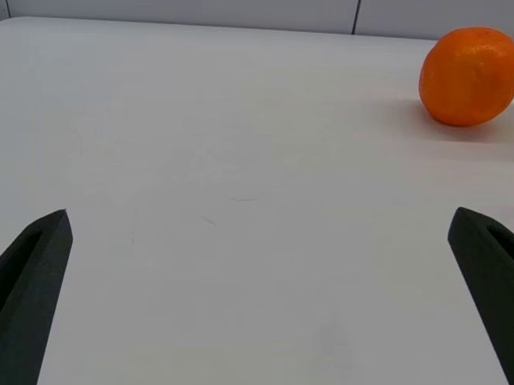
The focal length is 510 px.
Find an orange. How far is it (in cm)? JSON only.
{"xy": [473, 64], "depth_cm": 38.3}
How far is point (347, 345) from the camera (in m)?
0.246
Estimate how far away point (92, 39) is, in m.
0.538
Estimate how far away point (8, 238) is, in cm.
29.3
